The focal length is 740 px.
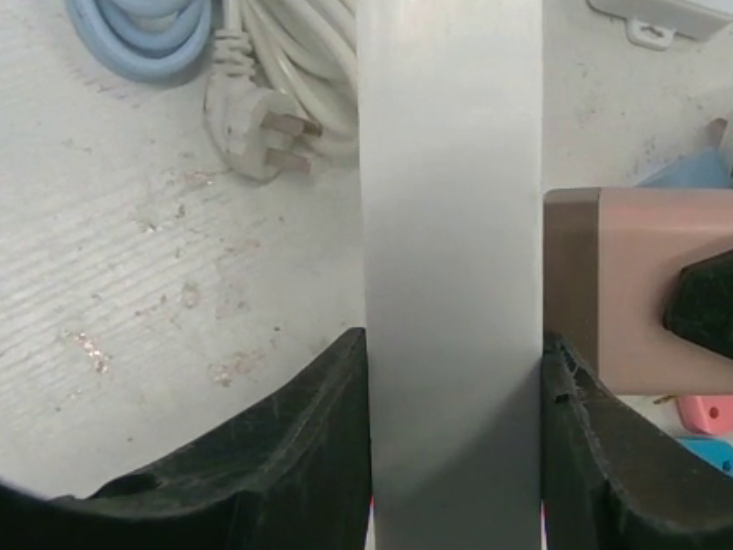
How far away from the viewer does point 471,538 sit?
0.13 m

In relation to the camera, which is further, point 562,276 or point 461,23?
point 562,276

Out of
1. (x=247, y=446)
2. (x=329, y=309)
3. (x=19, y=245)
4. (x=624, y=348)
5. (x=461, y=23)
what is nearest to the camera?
(x=247, y=446)

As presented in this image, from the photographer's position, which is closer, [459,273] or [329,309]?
[459,273]

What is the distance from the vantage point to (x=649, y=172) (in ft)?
1.20

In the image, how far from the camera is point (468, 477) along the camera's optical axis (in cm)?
13.0

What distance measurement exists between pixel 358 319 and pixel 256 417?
8.43 inches

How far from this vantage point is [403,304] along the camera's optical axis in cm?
12.5

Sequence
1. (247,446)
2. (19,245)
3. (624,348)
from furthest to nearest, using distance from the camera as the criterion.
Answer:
(19,245) → (624,348) → (247,446)

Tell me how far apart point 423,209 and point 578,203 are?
41 mm

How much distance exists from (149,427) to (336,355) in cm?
18.3

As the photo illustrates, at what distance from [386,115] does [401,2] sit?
0.02 m

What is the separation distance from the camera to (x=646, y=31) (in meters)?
0.37

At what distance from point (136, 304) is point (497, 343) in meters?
0.20

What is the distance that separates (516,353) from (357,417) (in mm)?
29

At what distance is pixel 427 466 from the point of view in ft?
0.43

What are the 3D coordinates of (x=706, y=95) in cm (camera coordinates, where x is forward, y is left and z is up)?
(38.0, -18.5, 9.8)

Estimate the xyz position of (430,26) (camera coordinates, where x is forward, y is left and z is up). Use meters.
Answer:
(0.115, -0.010, 0.039)

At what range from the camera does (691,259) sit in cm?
13.5

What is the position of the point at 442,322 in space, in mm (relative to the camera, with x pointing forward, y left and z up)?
(125, -13, -8)

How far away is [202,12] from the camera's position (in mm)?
292

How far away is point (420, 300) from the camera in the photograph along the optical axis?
0.410 ft

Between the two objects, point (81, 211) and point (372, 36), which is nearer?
point (372, 36)
